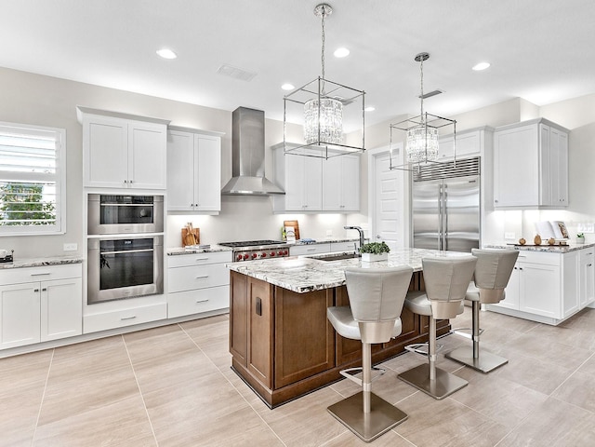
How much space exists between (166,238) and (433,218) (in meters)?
4.05

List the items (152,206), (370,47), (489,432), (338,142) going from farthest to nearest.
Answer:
(152,206), (370,47), (338,142), (489,432)

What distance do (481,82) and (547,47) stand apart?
2.95 feet

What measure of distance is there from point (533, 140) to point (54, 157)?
6.06 meters

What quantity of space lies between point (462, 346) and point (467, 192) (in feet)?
8.16

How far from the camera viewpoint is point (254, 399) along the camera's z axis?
8.23 ft

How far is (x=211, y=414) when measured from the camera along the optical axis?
7.63 feet

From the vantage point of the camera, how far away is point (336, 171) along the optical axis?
6234 mm

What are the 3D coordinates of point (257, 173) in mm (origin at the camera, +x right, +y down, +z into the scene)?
(-637, -802, 5324)

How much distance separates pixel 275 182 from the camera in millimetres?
5766

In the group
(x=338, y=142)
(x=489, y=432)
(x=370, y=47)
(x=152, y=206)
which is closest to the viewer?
(x=489, y=432)

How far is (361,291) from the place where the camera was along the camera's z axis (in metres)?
2.02

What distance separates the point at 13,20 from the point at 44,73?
3.65ft

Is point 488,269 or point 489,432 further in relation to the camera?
point 488,269

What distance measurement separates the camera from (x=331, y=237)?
21.1 feet

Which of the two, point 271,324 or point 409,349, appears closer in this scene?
point 271,324

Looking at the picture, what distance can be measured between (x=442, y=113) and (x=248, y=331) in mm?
4861

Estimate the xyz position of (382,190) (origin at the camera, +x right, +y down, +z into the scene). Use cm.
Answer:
(160, -62, 621)

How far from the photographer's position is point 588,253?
15.0ft

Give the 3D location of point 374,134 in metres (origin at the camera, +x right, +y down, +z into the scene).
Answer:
(1.46, -1.68, 6.26)

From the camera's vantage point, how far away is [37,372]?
3000 mm

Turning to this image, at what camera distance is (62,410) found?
7.86ft

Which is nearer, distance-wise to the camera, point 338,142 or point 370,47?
point 338,142
